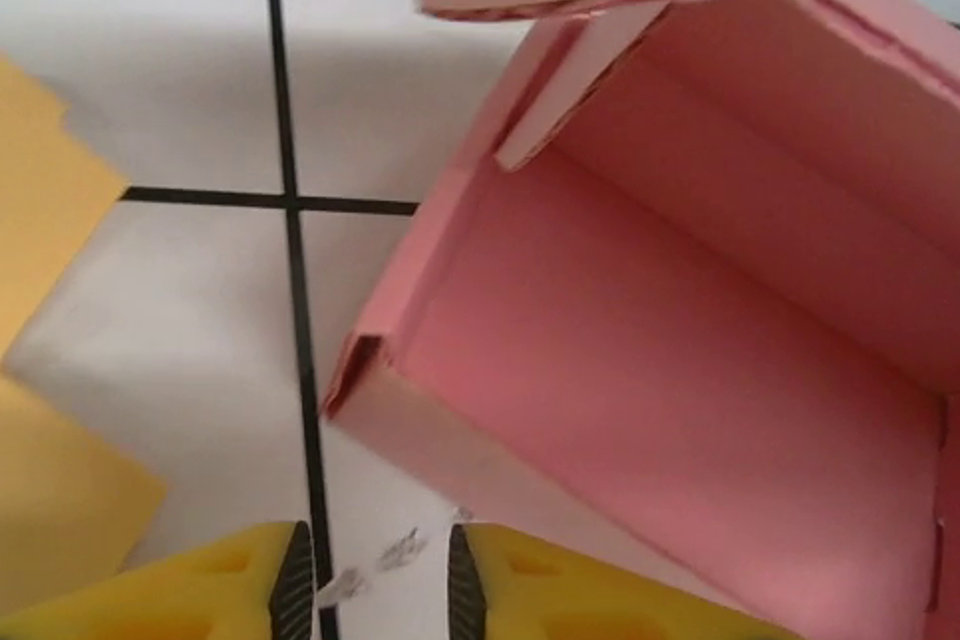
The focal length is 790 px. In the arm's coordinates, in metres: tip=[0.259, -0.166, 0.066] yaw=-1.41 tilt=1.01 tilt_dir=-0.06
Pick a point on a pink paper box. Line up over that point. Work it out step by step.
Pink paper box: at (694, 299)
Where the gripper would land: (275, 610)
Gap right in the picture ≈ 0.105 m
Gap up in the picture ≈ 0.078 m
Picture right, in the arm's axes = (cos(yaw), sin(yaw)) = (cos(-1.41), sin(-1.41)) = (0.160, -0.987)
Picture up, in the arm's axes = (-sin(yaw), cos(yaw)) = (0.987, 0.160)
Move = gap right × picture right + gap up × picture up = 0.105 × (0.160, -0.987) + 0.078 × (0.987, 0.160) = (0.094, -0.091) m
New position = tip + move = (0.259, -0.166) + (0.094, -0.091) = (0.353, -0.257) m
Length of the move = √(0.094² + (-0.091)²) = 0.131 m
Already lined up (within 0.02 m)? 0.131 ≥ 0.02, so no
